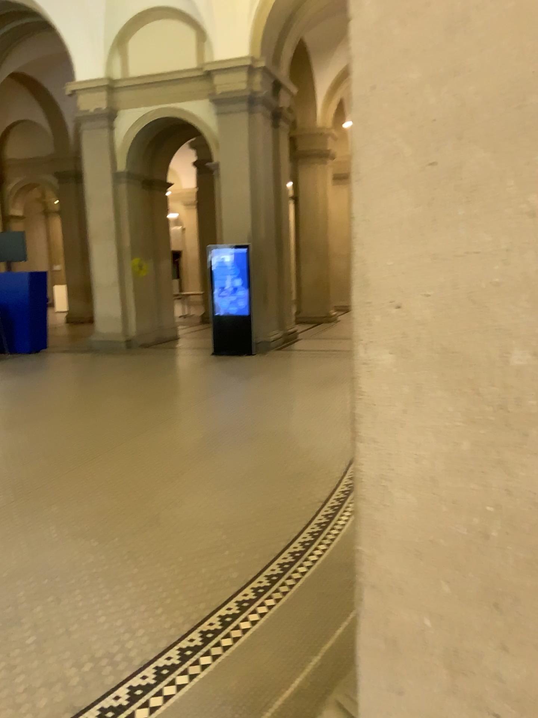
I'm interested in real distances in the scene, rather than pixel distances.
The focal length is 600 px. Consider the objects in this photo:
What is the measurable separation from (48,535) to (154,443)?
1.60 m

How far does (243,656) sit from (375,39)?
2009mm

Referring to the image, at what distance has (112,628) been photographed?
2346 mm

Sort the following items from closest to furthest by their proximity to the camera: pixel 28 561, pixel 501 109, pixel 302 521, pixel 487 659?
pixel 501 109 → pixel 487 659 → pixel 28 561 → pixel 302 521

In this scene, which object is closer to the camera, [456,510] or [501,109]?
[501,109]

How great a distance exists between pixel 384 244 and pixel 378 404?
31 centimetres

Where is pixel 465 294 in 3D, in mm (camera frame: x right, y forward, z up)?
(328, 1000, 105)

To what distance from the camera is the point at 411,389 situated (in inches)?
43.5

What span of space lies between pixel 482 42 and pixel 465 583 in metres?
0.91

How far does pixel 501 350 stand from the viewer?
96cm

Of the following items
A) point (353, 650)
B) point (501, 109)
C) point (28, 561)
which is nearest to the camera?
point (501, 109)

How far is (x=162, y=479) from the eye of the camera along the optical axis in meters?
4.00

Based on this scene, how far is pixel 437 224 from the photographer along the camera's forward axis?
1.02 meters

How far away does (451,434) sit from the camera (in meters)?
1.06

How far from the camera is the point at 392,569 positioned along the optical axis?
46.9 inches

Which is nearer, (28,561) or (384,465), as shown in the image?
(384,465)

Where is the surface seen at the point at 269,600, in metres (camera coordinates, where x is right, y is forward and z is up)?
(0.00, 2.51, -1.03)

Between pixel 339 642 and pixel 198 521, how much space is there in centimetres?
129

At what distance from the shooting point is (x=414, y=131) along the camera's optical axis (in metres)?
1.03

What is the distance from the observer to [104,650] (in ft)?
7.26

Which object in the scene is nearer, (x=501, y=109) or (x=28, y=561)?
(x=501, y=109)

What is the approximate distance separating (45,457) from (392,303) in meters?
3.96

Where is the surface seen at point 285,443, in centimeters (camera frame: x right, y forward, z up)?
(12, 471, -68)
